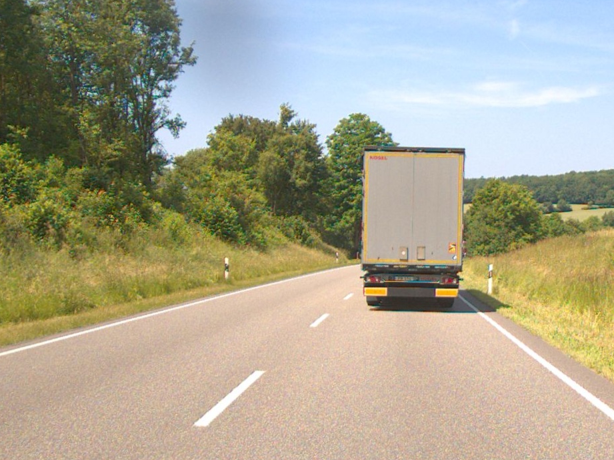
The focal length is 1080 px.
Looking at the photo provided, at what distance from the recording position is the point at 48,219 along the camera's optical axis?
36.6m

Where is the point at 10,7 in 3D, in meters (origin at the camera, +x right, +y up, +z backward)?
(-13.08, 9.42, -49.62)

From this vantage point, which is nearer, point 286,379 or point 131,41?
point 286,379

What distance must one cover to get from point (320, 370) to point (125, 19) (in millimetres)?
59396

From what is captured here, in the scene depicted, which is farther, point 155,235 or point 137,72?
point 137,72

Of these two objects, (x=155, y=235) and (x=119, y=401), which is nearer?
(x=119, y=401)

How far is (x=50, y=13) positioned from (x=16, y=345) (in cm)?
4841

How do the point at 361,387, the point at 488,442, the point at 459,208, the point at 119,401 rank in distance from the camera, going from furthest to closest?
the point at 459,208, the point at 361,387, the point at 119,401, the point at 488,442

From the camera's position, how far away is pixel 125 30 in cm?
6318

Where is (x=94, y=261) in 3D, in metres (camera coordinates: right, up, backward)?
(-7.12, -1.04, -37.18)

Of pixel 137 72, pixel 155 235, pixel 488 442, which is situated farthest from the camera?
pixel 137 72

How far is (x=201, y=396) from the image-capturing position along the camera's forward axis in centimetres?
1116

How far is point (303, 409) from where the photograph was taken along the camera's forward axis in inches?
410

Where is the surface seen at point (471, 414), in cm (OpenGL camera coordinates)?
(156, -167, -1008)

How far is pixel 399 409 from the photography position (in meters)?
10.2

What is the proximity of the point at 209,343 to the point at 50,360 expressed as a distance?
3200 millimetres

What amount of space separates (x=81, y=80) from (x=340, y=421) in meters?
59.2

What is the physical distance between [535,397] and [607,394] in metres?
0.88

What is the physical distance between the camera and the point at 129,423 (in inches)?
373

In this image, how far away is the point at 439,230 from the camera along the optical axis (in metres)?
25.9

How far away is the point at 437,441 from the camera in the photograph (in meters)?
8.51

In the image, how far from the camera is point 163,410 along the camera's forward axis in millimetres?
10405

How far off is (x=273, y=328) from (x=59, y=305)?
21.9ft
